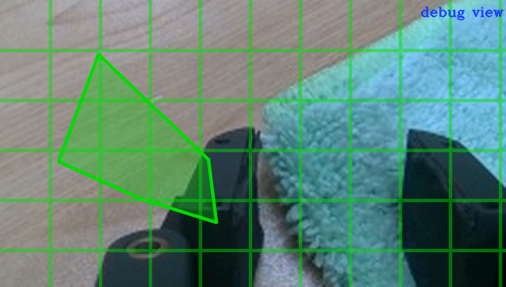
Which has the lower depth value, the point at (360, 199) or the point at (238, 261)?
the point at (238, 261)

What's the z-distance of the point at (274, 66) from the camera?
5.2 inches

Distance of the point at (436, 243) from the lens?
3.1 inches

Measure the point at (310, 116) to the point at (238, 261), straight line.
1.5 inches

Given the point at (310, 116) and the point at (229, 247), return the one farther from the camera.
the point at (310, 116)

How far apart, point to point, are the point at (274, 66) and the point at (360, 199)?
1.9 inches

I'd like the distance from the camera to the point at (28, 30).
5.5 inches

